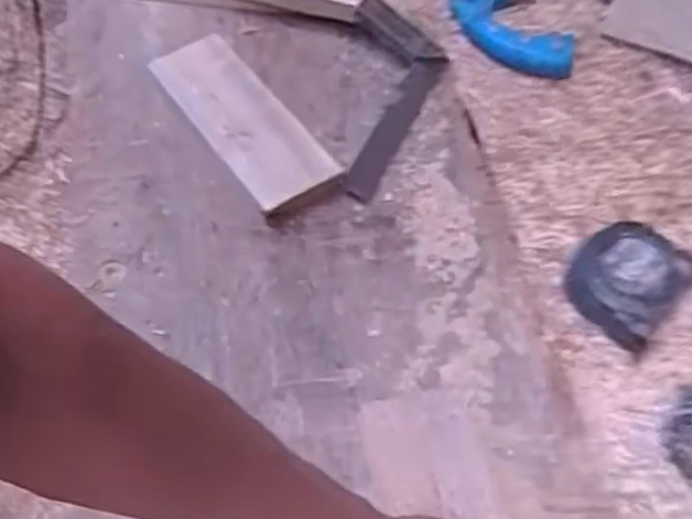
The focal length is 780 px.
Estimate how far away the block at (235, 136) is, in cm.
66.3
